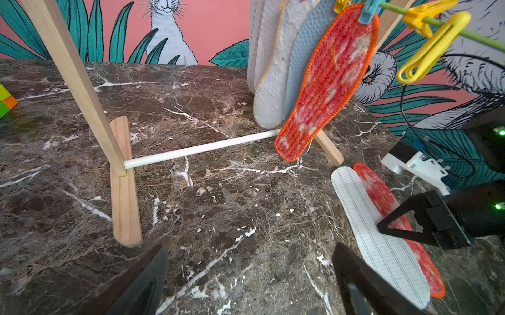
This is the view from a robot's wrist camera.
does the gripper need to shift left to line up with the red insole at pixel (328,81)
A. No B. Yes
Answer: A
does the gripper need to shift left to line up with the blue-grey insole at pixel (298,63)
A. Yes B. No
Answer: B
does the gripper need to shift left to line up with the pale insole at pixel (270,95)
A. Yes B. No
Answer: B
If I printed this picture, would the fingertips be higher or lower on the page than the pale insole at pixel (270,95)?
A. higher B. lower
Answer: B
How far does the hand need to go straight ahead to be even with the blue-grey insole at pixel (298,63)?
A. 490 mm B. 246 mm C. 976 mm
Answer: B
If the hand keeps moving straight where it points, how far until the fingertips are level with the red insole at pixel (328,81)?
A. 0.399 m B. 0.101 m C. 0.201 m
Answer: C
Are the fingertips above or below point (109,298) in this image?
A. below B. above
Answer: B
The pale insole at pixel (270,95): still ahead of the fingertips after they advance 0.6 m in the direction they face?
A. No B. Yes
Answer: A
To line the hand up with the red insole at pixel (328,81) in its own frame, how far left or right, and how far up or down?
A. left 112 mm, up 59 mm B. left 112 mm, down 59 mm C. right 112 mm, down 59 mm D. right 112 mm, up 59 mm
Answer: D
